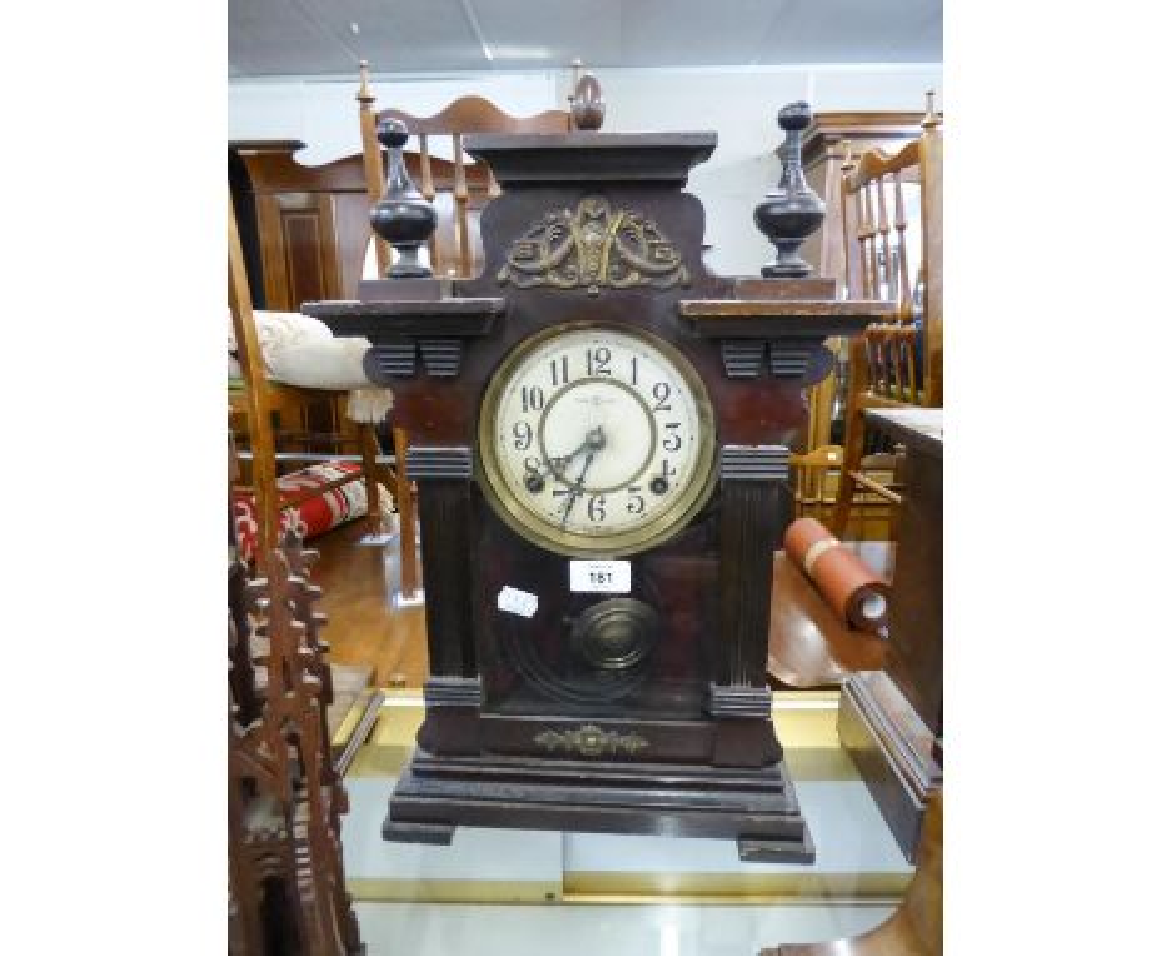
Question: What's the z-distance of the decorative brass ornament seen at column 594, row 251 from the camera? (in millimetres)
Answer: Maybe 703 millimeters.

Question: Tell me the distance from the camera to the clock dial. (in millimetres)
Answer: Approximately 726 millimeters.

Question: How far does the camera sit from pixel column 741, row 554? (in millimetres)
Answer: Looks like 737 millimeters.

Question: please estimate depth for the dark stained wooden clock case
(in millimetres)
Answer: 753 millimeters, roughly.

